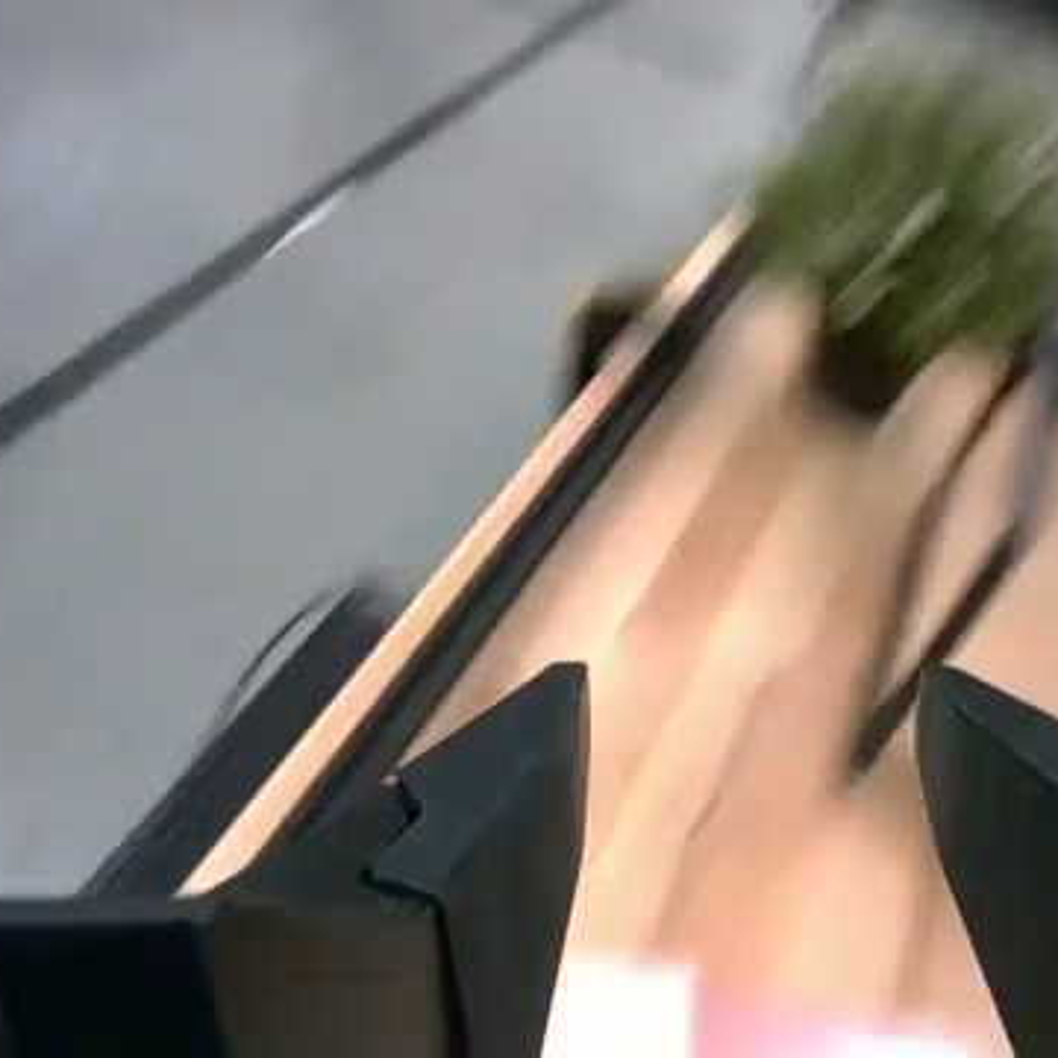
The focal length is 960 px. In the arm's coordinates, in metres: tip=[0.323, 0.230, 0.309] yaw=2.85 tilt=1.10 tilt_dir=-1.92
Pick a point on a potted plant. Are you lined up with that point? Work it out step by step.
Potted plant: pixel (912, 218)
Going straight down, the gripper lands: below the image
Gap right in the image ≈ 0.118 m
Gap up in the image ≈ 0.359 m
Image right, in the arm's axes = (cos(yaw), sin(yaw)) = (cos(2.85), sin(2.85)) = (-0.958, 0.287)
Image up, in the arm's axes = (-sin(yaw), cos(yaw)) = (-0.287, -0.958)
Move = gap right × image right + gap up × image up = 0.118 × (-0.958, 0.287) + 0.359 × (-0.287, -0.958) = (-0.216, -0.310) m
Target = tip + move = (0.323, 0.230) + (-0.216, -0.310) = (0.107, -0.080) m
Distance to move = √((-0.216)² + (-0.310)²) = 0.378 m
Lined up (within 0.02 m)? 0.378 ≥ 0.02, so no
